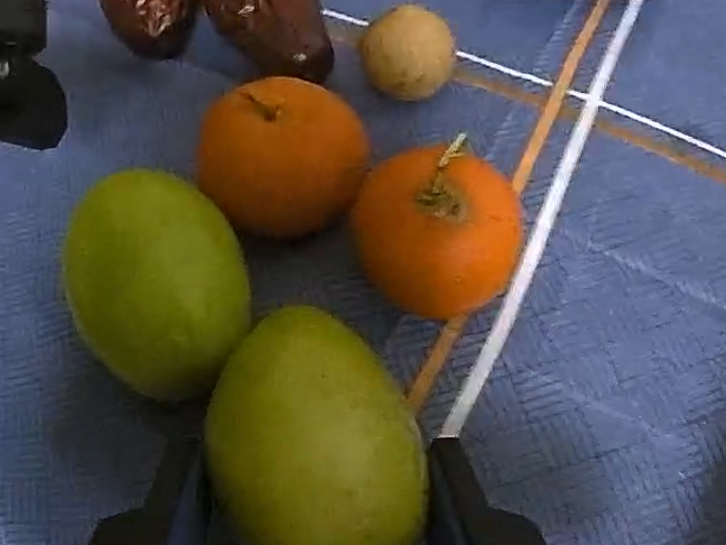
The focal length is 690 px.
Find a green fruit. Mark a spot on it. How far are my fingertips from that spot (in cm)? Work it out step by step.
Where the fingertips would meet: pixel (313, 469), depth ~ 12.9 cm
Green fruit: pixel (314, 449), depth ~ 10.5 cm
Ahead = object depth - fingertip depth = 10.5 - 12.9 = -2.4 cm
Right of the fingertips ~ 0.0 cm
Down from the fingertips ~ -1.0 cm
Total distance = sqrt(ahead**2 + right**2 + down**2) = sqrt((-2.4)**2 + 0.0**2 + (-1.0)**2) = 2.6 cm
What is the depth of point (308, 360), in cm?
11.5
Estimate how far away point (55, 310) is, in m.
0.168
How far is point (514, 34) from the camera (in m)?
0.186
